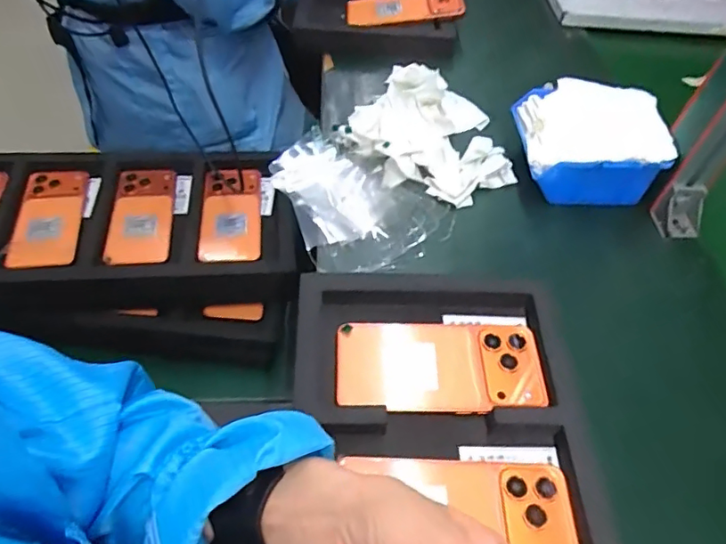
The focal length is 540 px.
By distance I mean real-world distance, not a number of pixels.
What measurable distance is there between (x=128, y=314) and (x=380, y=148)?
361 mm

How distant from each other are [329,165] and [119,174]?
1.051 feet

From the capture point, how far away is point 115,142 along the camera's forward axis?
874 mm

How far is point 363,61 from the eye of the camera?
0.71 meters

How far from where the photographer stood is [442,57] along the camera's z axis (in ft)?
2.39

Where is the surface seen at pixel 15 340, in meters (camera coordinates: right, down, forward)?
(-0.201, 0.040, 0.309)

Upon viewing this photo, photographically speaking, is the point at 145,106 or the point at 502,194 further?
the point at 145,106

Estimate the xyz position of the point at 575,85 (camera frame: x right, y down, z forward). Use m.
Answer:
(0.224, -0.197, 0.565)

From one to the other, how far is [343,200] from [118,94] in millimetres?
485

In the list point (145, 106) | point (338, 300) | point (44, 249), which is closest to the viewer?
point (338, 300)

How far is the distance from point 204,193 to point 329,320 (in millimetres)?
349

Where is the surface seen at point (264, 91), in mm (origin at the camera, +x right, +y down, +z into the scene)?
(-162, -297, 873)

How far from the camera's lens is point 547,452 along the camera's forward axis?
40.4 cm

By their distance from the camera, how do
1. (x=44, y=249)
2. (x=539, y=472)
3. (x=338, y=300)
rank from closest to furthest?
(x=539, y=472), (x=338, y=300), (x=44, y=249)

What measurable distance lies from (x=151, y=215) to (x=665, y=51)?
774mm

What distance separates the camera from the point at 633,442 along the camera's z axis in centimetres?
43.0

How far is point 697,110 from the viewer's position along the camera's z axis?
1.601 ft

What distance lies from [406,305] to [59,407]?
10.74 inches

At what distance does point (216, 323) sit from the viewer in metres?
0.67

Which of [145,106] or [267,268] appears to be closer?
[267,268]

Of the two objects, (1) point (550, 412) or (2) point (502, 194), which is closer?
(1) point (550, 412)

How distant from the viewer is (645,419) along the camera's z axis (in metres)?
0.44

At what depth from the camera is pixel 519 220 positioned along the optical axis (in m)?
0.56
